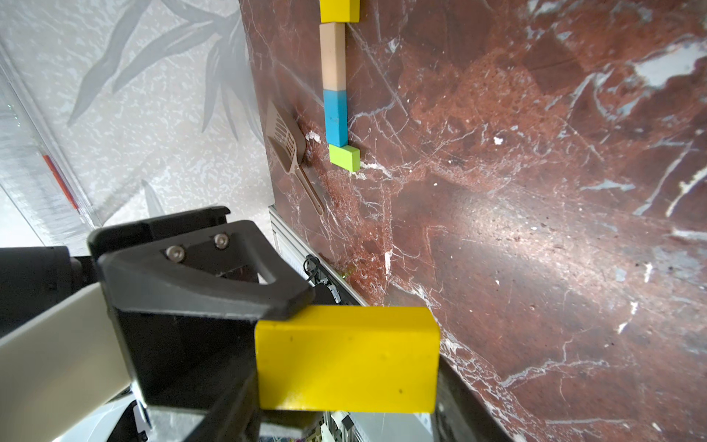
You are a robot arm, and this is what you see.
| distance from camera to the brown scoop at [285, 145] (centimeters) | 44.3 |
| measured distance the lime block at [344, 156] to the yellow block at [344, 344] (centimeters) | 26.5 |
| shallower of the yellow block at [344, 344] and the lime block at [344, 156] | yellow block |
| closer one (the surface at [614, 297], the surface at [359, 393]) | surface at [359, 393] |
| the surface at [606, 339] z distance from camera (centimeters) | 17.0 |
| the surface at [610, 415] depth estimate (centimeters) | 18.4 |
